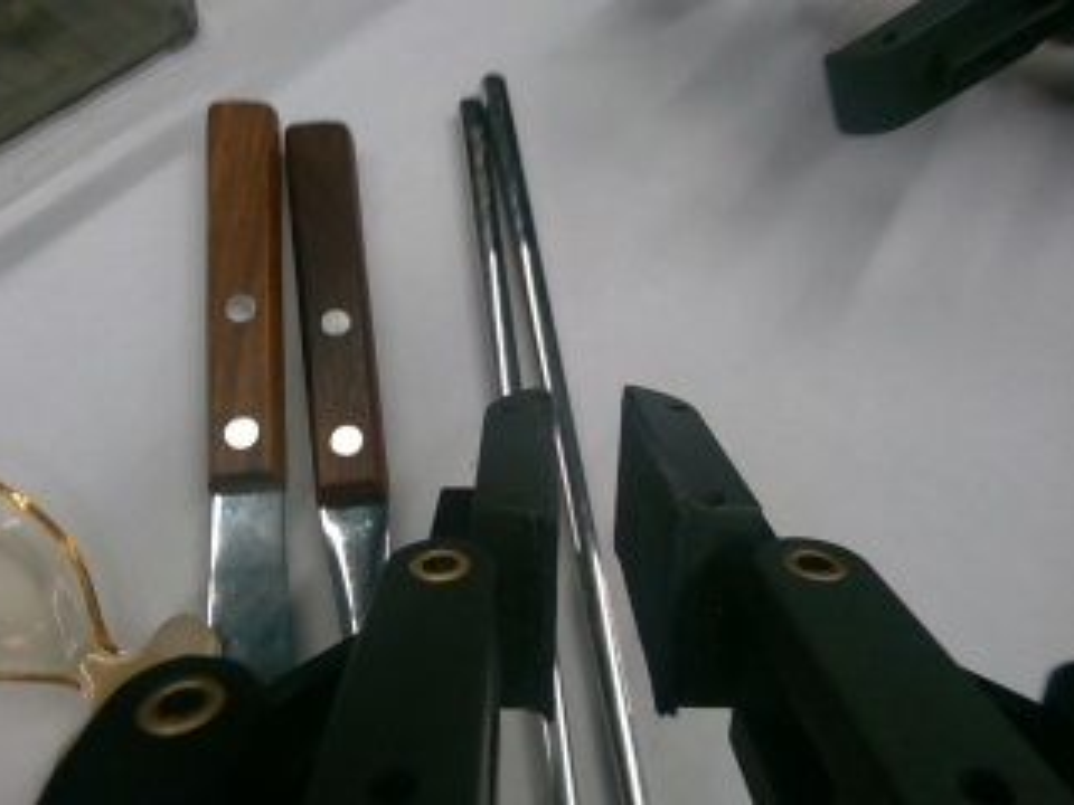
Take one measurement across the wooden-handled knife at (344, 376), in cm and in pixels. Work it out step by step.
Real size ≈ 1.3 cm
Edges: (308, 380), (374, 373)
Size in pixels = √((374 - 308)² + (380 - 373)²) = 66 px
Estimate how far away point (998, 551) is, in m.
0.153
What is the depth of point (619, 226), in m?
0.185
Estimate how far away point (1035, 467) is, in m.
0.165
